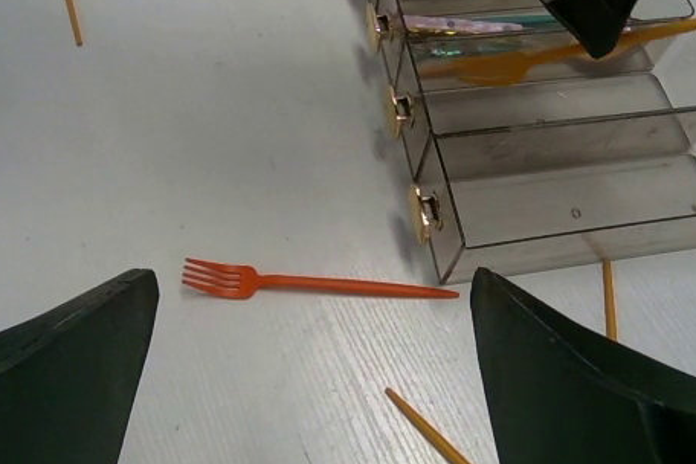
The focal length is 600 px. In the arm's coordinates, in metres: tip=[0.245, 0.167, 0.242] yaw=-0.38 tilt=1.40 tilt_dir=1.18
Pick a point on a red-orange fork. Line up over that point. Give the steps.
Red-orange fork: at (307, 284)
Where the gripper would land: (301, 438)
Gap right in the image ≈ 0.000 m
Gap up in the image ≈ 0.094 m
Image right, in the arm's axes = (cos(yaw), sin(yaw)) = (cos(-0.38), sin(-0.38)) = (0.929, -0.371)
Image up, in the arm's axes = (-sin(yaw), cos(yaw)) = (0.371, 0.929)
Move = gap right * image right + gap up * image up = 0.000 * (0.929, -0.371) + 0.094 * (0.371, 0.929) = (0.035, 0.087) m
Goal = tip + move = (0.245, 0.167) + (0.035, 0.087) = (0.280, 0.254) m
Length of the move = sqrt(0.035^2 + 0.087^2) = 0.094 m
Already lined up (within 0.02 m)? 0.094 >= 0.02, so no
